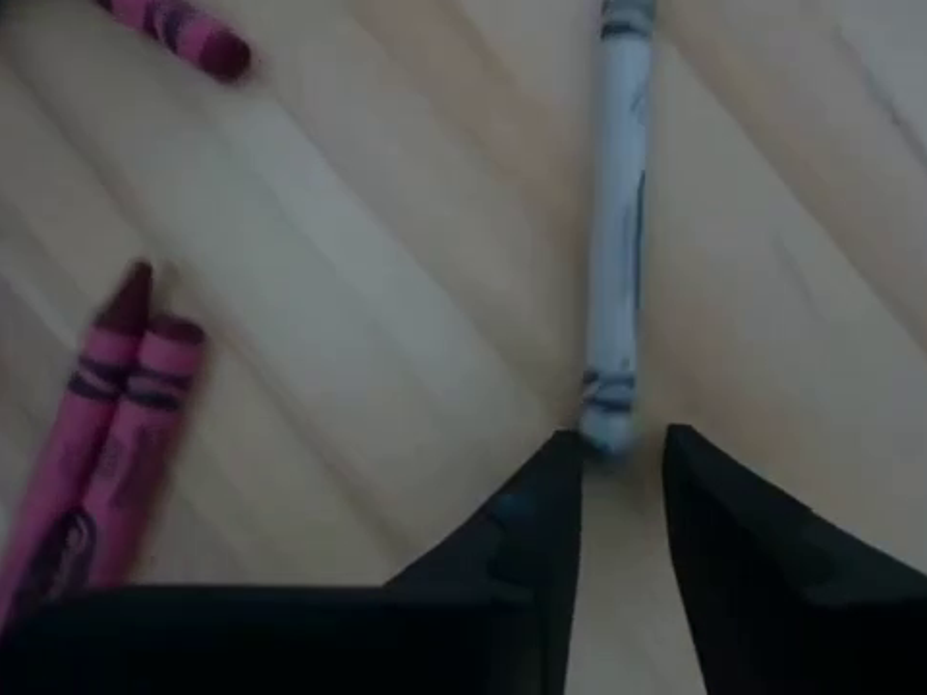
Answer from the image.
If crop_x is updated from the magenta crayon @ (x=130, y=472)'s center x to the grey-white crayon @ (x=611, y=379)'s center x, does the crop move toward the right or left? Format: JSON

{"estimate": "right"}

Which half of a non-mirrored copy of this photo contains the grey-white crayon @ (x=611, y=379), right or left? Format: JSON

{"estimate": "right"}

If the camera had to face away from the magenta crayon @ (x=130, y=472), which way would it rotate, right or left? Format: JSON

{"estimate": "right"}

